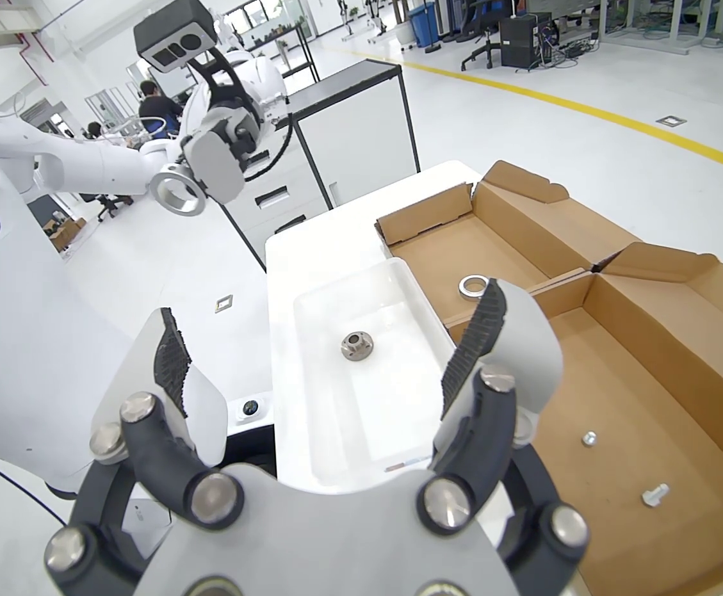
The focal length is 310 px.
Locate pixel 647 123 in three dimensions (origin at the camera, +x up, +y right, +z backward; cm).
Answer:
(106.9, 175.9, -187.0)

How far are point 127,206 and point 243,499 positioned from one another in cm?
591.8

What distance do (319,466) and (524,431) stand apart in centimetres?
33.8

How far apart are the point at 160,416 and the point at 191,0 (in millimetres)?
324

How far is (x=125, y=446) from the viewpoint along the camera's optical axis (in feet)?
0.216

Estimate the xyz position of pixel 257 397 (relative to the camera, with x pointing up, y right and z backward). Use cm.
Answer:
(-30.1, -32.6, -90.9)

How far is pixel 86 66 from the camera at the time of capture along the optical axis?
14.676ft

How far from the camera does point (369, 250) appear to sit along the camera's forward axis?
2.324ft

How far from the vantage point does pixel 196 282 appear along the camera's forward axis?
2.165m

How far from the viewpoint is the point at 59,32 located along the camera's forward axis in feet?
13.437

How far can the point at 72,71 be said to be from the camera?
4.445m

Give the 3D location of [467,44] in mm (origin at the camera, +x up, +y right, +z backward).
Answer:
(3561, 1469, -4213)

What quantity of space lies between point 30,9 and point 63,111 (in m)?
1.635

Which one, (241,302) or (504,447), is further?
(241,302)

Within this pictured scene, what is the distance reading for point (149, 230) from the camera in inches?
131.35

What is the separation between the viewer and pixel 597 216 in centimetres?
67.6

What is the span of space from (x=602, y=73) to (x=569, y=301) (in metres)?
3.247

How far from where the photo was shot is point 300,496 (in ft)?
0.188

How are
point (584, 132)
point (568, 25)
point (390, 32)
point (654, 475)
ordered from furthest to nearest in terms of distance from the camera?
point (390, 32) → point (568, 25) → point (584, 132) → point (654, 475)

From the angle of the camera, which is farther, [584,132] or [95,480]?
[584,132]

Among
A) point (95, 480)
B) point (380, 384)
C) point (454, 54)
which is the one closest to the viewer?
point (95, 480)

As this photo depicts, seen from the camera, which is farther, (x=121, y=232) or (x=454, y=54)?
(x=454, y=54)

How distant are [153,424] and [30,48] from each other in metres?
7.961
